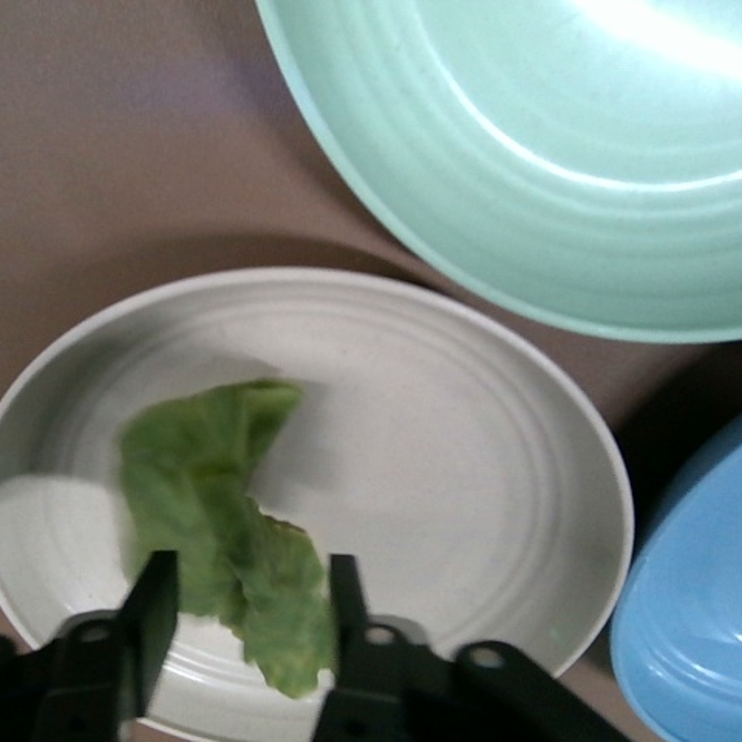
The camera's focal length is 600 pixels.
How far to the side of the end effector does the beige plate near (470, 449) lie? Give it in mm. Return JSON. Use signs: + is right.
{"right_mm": 64}
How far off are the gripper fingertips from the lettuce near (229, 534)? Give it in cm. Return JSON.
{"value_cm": 2.0}
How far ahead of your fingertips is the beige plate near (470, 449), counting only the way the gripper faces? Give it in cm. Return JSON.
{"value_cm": 1.5}
